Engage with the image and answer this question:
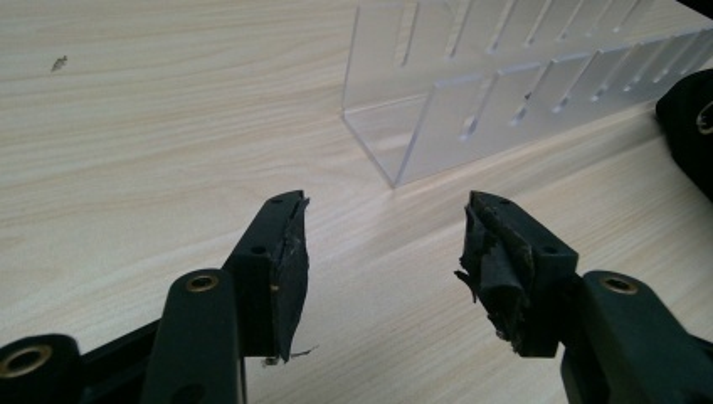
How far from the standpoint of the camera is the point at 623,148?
0.269m

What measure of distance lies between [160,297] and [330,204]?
0.088m

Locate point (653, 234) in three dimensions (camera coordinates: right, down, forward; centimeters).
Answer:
(18.0, 2.0, 22.0)

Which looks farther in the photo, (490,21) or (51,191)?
(490,21)

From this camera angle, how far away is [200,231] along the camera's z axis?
0.171 meters

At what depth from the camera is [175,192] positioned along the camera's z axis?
0.181m

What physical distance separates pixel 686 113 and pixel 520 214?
0.271 meters

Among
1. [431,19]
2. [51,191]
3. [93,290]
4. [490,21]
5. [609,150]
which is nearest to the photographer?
[93,290]

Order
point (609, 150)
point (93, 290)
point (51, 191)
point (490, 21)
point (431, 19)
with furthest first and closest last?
1. point (609, 150)
2. point (490, 21)
3. point (431, 19)
4. point (51, 191)
5. point (93, 290)

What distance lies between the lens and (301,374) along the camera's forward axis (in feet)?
0.463

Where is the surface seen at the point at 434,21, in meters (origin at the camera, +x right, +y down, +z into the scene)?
(0.045, -0.104, 0.208)

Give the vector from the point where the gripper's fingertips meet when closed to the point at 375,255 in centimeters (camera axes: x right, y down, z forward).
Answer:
(0.0, 1.8, 6.5)

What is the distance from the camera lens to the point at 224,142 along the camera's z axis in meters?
0.207

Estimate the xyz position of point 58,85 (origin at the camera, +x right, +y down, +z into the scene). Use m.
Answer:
(-0.176, -0.069, 0.213)

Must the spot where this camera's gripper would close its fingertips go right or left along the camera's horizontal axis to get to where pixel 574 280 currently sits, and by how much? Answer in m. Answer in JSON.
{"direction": "right", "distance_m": 0.034}

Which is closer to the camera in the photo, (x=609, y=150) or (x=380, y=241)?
(x=380, y=241)

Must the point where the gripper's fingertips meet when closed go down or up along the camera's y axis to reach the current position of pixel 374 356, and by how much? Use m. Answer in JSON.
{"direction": "down", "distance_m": 0.056}

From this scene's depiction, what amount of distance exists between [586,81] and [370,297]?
0.584ft

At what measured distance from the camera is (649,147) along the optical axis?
0.276 m

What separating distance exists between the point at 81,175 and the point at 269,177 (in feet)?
0.297

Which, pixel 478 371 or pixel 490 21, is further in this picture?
pixel 490 21

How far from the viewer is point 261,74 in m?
0.250

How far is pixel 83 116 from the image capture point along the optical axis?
0.660ft

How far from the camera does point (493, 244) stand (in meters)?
0.089

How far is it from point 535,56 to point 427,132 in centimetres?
17.1

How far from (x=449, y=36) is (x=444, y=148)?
8.0 centimetres

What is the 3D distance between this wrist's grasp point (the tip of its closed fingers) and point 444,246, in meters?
0.085
